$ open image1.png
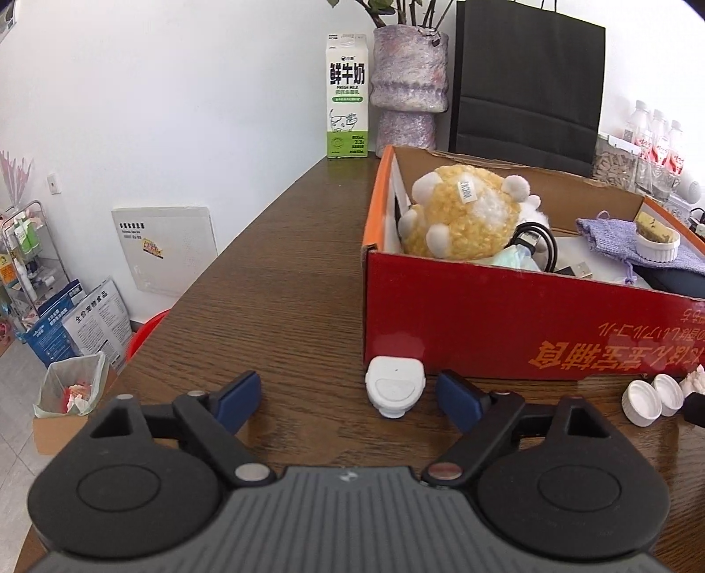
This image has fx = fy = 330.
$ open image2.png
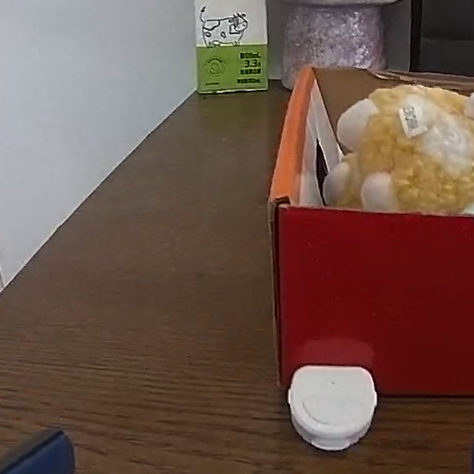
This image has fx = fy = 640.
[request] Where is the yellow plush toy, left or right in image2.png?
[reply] right
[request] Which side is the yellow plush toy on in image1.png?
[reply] right
